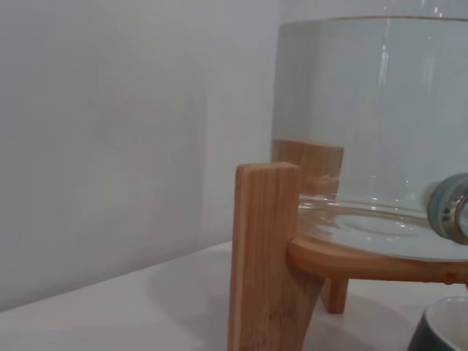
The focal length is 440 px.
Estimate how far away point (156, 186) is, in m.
0.451
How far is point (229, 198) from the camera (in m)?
0.530
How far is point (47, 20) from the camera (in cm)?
34.4
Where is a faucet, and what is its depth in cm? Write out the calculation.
Position in the image: (450, 208)
Edges: (447, 178), (447, 238)
Apparent size = 238 - 178 = 60 px
Physical size ≈ 2.9 cm
Depth = focal length · physical size / apparent size = 440 · 2.9 / 60 = 21.3 cm
